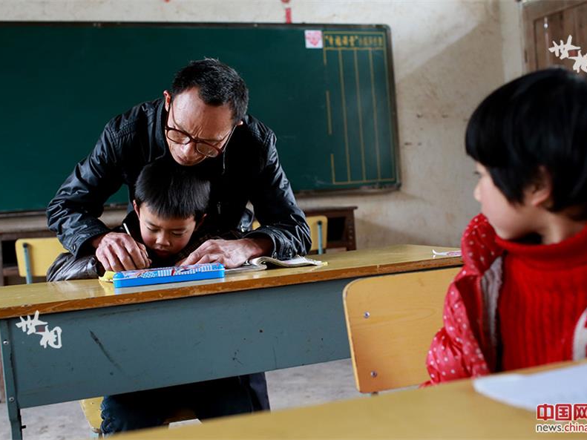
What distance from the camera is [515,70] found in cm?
487

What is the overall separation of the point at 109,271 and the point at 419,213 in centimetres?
322

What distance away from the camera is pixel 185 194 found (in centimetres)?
201

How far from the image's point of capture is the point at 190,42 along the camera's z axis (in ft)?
13.9

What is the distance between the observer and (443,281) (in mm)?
1357

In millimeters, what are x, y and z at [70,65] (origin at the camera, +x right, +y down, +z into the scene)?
(-1280, -884, 4018)

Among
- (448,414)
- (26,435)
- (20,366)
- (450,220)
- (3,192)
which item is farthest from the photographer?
(450,220)

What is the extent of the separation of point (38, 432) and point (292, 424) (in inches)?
106

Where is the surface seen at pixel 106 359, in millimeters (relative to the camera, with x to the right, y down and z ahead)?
(-403, 301, 1512)

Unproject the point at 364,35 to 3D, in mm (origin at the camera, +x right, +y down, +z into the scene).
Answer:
(468, -1208, 4581)

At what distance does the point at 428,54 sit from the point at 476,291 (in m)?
4.07

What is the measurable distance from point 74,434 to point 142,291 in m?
1.60

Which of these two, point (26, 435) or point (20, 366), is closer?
point (20, 366)

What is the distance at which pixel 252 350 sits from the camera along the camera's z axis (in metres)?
1.62

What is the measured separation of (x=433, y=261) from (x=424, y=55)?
10.6ft

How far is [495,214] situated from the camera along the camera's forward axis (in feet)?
2.92

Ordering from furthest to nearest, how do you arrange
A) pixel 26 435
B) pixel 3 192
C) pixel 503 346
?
1. pixel 3 192
2. pixel 26 435
3. pixel 503 346

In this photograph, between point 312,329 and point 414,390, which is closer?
point 414,390

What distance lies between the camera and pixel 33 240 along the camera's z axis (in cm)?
305

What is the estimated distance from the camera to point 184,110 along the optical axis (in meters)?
1.98

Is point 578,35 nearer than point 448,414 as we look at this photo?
No

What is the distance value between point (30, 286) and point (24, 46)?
2.52 m

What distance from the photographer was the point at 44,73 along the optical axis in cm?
398
